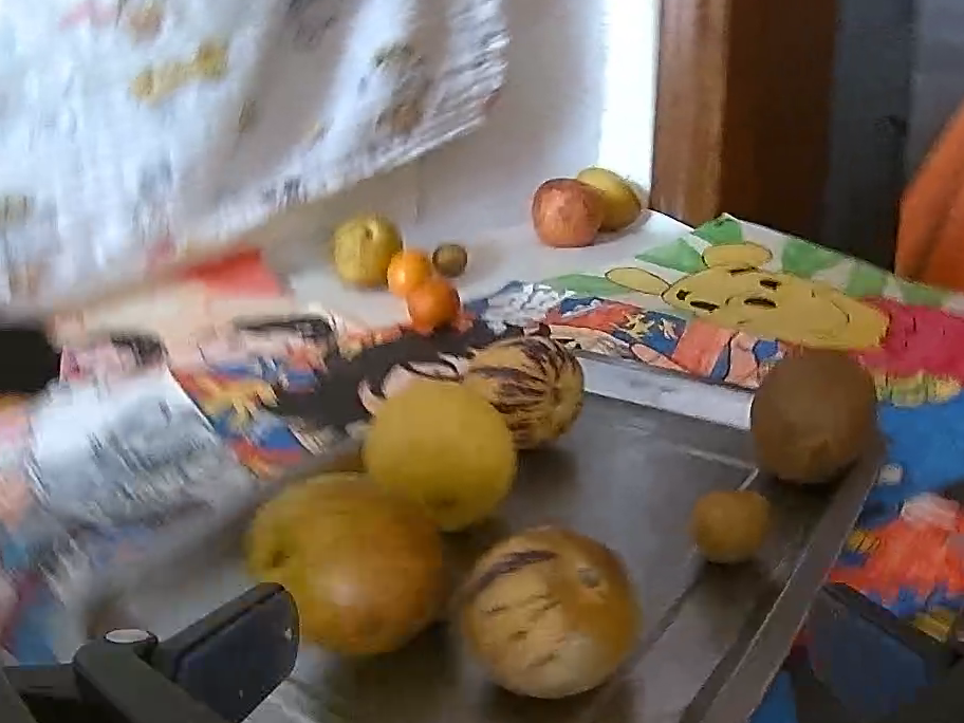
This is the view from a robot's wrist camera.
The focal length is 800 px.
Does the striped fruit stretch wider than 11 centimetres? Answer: No.
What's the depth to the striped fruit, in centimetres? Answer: 19.9
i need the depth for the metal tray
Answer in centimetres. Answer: 21.2
